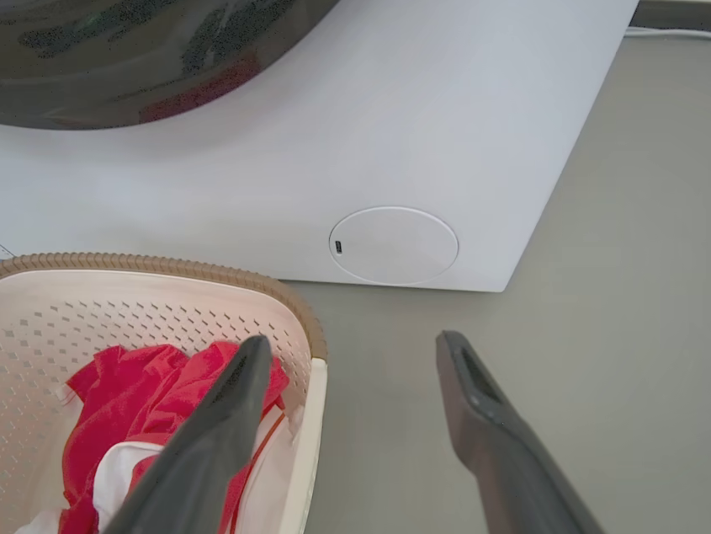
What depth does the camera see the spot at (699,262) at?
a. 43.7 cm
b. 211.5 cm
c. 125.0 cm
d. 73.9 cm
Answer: a. 43.7 cm
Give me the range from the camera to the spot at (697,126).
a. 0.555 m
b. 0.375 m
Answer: a. 0.555 m
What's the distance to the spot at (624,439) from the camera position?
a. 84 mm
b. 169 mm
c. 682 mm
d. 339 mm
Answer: d. 339 mm
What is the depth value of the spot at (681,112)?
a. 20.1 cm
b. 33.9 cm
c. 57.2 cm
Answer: c. 57.2 cm
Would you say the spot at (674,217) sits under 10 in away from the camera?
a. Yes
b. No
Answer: b. No
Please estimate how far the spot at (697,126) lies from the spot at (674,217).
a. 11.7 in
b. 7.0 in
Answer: b. 7.0 in
